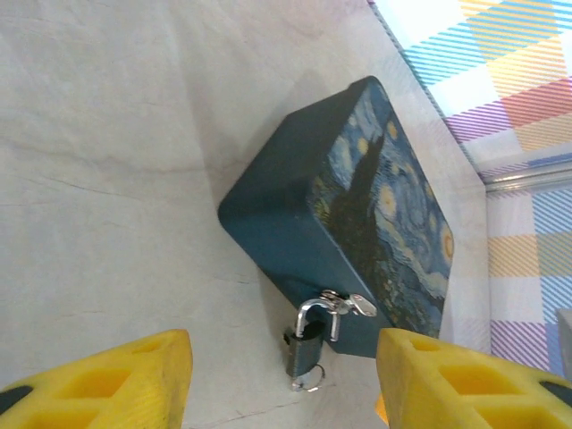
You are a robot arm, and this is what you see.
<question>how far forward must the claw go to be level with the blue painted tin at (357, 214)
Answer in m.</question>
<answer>0.108 m forward.</answer>
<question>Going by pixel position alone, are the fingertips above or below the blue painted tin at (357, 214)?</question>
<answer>The fingertips appear below the blue painted tin at (357, 214) in the shot.</answer>
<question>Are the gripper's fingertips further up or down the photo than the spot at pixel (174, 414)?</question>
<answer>The gripper's fingertips are further up in the photo.</answer>
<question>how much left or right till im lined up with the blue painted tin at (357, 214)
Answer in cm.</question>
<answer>My estimate is 4.2 cm right.</answer>
